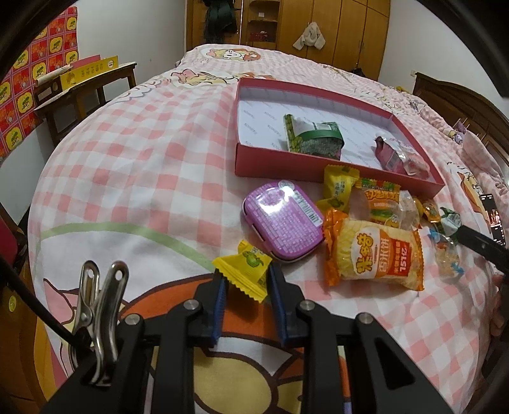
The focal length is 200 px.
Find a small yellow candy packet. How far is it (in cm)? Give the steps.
Pixel: (247, 272)
Edges: (234, 285), (261, 250)
Apparent size = sqrt((261 - 234)^2 + (285 - 250)^2) = 44 px
Physical size: about 2.4 cm
Distance = focal length * physical size / apparent size = 200 * 2.4 / 44 = 10.9 cm
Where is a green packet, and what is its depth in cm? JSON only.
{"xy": [313, 140], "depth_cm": 15.7}
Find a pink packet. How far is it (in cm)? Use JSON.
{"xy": [398, 156], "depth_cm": 16.3}
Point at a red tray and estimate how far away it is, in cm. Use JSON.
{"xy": [274, 162], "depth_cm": 14.4}
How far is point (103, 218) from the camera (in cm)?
12.8
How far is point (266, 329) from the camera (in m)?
0.096
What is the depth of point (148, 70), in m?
1.533
